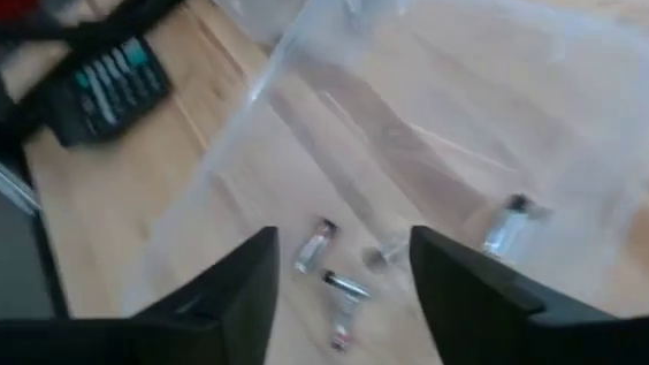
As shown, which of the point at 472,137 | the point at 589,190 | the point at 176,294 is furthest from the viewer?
the point at 472,137

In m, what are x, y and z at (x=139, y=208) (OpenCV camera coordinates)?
(-0.210, 0.030, 0.417)

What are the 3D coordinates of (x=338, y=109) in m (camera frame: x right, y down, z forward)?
(0.014, -0.072, 0.372)

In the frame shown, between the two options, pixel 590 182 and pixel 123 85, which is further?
pixel 123 85

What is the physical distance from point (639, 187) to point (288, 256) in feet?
0.906

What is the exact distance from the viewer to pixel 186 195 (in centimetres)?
40.1

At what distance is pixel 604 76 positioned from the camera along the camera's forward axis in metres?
0.302

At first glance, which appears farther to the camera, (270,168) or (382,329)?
(270,168)

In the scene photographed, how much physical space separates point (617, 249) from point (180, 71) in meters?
0.473

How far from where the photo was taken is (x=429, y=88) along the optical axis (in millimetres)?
348

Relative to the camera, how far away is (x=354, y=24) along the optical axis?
397 millimetres

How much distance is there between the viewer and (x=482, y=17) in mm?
352

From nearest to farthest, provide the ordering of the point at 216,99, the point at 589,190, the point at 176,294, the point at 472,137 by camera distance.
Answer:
the point at 176,294
the point at 589,190
the point at 472,137
the point at 216,99

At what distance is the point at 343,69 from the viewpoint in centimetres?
38.5

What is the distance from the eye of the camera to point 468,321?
7.5cm

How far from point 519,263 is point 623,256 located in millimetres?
65

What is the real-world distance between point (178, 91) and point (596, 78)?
426 mm

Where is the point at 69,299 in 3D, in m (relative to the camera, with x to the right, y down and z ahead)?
(-0.288, 0.132, 0.411)

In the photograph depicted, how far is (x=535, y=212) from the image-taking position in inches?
11.38

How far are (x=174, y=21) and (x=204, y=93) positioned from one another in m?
0.142

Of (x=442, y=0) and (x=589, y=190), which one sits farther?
(x=442, y=0)

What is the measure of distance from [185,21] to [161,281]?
0.335 m

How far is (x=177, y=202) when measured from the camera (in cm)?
40.2
